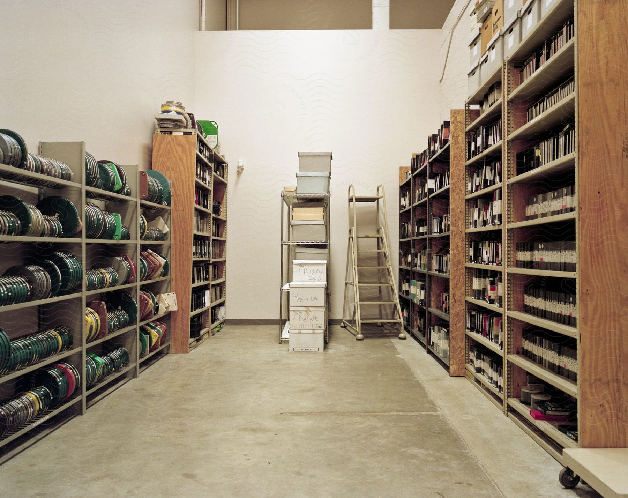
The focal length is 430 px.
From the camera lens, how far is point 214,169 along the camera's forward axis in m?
5.84

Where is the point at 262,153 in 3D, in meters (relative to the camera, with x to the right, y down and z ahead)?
(-0.76, -1.41, 6.35)

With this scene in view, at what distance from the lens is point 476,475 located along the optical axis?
201 cm

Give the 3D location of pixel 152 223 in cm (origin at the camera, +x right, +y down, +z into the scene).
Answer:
(-159, -25, 424)

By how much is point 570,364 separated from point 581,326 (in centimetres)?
33

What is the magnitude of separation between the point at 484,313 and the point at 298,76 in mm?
4527

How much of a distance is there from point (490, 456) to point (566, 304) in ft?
2.84

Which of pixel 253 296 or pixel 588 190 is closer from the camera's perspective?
pixel 588 190

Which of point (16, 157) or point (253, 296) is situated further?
point (253, 296)

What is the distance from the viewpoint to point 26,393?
7.60 feet

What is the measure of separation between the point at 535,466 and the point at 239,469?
4.69 ft

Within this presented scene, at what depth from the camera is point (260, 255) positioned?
6320mm

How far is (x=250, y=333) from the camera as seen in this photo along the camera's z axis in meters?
5.61

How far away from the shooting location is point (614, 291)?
192cm

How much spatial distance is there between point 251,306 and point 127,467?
168 inches

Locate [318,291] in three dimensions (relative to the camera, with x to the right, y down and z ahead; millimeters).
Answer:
(42, 448, 4531)

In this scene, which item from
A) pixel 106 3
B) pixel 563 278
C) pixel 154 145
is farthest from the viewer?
pixel 154 145

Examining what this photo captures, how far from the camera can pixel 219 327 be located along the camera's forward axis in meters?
5.88

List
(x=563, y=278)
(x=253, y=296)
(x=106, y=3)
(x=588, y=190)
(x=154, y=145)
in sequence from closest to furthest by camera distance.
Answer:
1. (x=588, y=190)
2. (x=563, y=278)
3. (x=106, y=3)
4. (x=154, y=145)
5. (x=253, y=296)

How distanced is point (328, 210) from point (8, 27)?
11.2 feet

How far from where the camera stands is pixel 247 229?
20.8 ft

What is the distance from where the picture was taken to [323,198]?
526 cm

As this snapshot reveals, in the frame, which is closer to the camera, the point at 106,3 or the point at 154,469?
the point at 154,469
